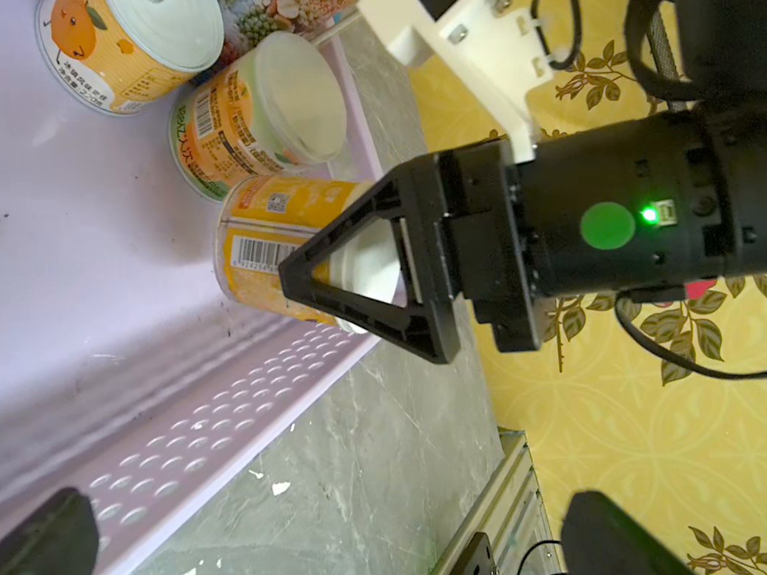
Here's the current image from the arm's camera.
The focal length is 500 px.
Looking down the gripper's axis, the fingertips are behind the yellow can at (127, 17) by 18.9 cm.
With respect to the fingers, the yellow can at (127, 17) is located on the left.
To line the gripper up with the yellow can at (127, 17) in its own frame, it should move 9.0 cm to the left and 6.9 cm up.
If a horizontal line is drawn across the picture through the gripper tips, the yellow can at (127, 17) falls above it.
